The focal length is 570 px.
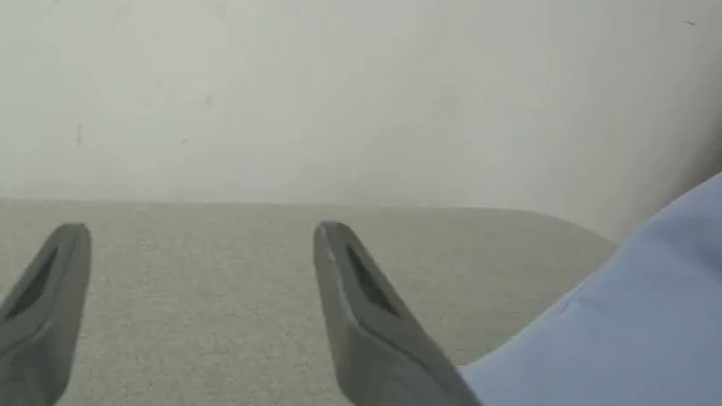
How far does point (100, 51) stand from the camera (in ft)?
1.49

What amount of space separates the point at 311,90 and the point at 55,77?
0.26 m

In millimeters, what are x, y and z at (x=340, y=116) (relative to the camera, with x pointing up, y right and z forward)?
(95, -23, 633)

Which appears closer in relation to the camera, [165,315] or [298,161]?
[165,315]

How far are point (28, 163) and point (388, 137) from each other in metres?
0.40

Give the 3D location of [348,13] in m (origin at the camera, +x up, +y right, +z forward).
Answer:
(0.187, -0.012, 0.562)

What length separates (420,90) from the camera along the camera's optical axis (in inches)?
26.33

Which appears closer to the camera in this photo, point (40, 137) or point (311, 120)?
point (40, 137)

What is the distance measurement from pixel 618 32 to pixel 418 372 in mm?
806

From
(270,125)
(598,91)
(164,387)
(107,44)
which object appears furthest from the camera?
(598,91)

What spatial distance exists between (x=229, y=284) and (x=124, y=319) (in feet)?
0.22

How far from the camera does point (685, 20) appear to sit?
83.3 centimetres

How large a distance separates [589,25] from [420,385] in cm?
75.9

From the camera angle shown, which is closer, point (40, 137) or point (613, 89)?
point (40, 137)

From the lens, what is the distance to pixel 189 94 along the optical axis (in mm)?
523

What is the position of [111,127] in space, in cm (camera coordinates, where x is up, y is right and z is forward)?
(7.1, -23.2, 50.0)

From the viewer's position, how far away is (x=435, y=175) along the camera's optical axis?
0.77 metres

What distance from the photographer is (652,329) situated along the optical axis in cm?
30.1

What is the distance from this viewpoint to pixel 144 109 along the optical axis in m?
0.51

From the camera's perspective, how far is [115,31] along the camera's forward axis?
1.482 feet

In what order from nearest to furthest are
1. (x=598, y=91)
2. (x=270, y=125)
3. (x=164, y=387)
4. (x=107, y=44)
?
(x=164, y=387) → (x=107, y=44) → (x=270, y=125) → (x=598, y=91)

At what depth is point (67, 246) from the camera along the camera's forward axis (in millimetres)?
86

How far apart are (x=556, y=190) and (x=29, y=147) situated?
2.412 feet
